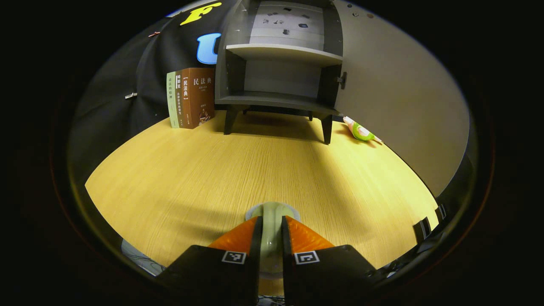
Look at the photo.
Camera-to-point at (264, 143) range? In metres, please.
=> 0.382
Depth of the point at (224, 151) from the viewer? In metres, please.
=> 0.335
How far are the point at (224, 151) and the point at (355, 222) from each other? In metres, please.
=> 0.343
